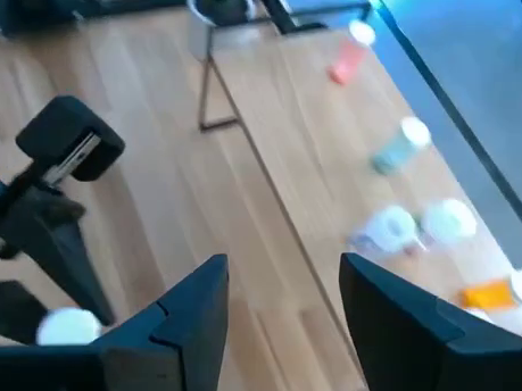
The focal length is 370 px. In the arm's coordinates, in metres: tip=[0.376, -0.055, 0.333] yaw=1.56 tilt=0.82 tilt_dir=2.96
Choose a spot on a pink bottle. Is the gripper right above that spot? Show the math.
Pink bottle: pixel (363, 35)
Spot straight below the gripper: (224, 335)
Offset right in the picture ~ 0.120 m
Offset up in the picture ~ 0.278 m
Picture right, in the arm's axes = (cos(yaw), sin(yaw)) = (cos(1.56), sin(1.56)) = (0.011, 1.000)
Picture up, in the arm's axes = (-sin(yaw), cos(yaw)) = (-1.000, 0.011)
Move = offset right * picture right + offset up * picture up = 0.120 * (0.011, 1.000) + 0.278 * (-1.000, 0.011) = (-0.277, 0.123) m
Goal = tip + move = (0.376, -0.055) + (-0.277, 0.123) = (0.099, 0.068) m
Distance to move = sqrt((-0.277)**2 + 0.123**2) = 0.303 m
Lined up (within 0.02 m)? 0.303 >= 0.02, so no
